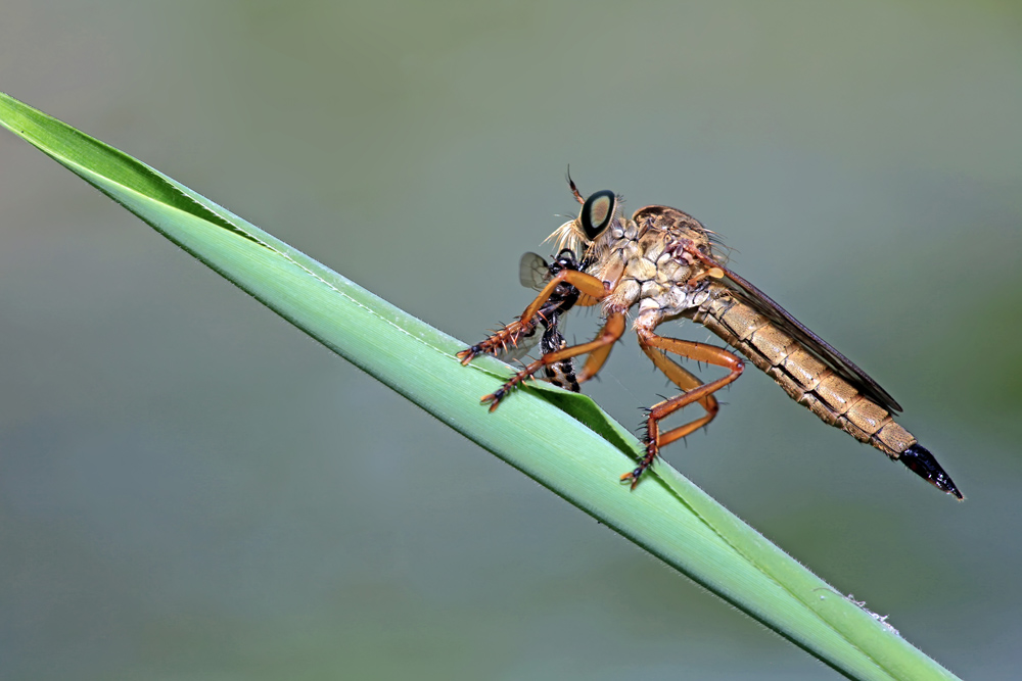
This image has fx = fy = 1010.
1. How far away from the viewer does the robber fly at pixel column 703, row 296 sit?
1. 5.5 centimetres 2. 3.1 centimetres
1. 5.5 centimetres
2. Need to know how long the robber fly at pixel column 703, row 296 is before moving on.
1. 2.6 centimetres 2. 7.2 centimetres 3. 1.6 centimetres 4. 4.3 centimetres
1. 2.6 centimetres
